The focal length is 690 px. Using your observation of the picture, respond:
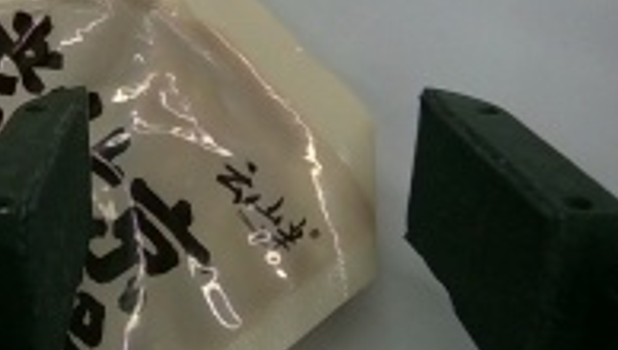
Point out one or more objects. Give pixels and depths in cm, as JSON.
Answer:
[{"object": "pouch", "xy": [189, 128], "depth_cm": 11.5}]

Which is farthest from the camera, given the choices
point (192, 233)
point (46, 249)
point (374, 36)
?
point (374, 36)

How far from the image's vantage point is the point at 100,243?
0.317ft

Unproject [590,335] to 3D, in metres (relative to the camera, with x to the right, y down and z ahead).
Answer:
(0.028, 0.016, 0.077)

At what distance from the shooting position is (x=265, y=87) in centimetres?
12.3

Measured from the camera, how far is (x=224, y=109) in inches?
4.66

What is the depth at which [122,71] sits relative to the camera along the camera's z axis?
0.379 feet

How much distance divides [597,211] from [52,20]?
3.42 inches

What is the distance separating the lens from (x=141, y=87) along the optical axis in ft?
0.379

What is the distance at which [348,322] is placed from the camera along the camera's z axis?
4.56 inches

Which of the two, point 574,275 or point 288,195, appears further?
point 288,195

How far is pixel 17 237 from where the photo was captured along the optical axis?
0.208 feet

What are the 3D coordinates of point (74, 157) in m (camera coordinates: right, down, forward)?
(-0.029, -0.002, 0.082)

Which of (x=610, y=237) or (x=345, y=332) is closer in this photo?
(x=610, y=237)

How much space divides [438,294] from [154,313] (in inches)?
1.83

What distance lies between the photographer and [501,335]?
82 mm

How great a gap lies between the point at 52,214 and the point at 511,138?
53mm

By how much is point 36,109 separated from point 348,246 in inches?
2.20
